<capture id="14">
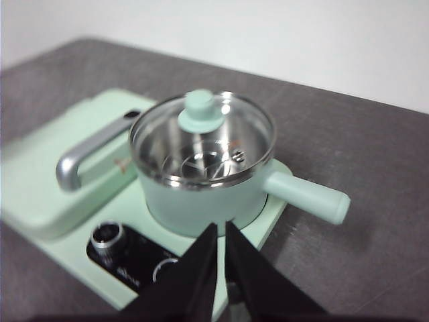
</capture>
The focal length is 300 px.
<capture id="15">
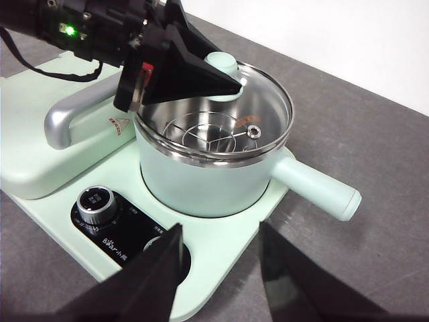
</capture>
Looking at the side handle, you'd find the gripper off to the right in this shot.
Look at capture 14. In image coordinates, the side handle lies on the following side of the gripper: right.
